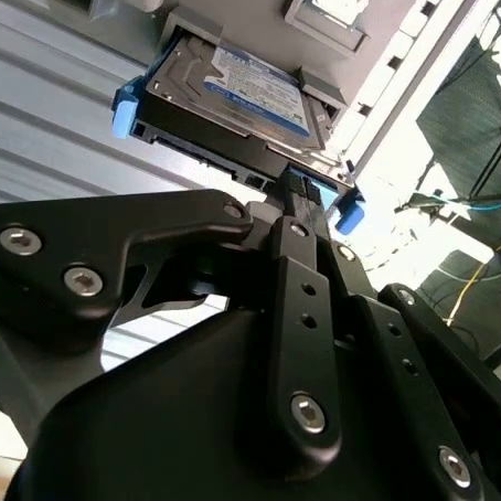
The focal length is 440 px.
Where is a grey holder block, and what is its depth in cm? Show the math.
Position in the image: (344, 40)
Endpoints: (289, 7), (360, 48)
Size in the image = sqrt((360 - 289)^2 + (48 - 7)^2) = 82 px
Physical size: about 5.5 cm
Depth = focal length * physical size / size in the image = 440 * 5.5 / 82 = 29.5 cm
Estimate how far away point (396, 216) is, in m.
1.364
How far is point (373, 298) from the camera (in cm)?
11.1
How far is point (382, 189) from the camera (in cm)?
131.4
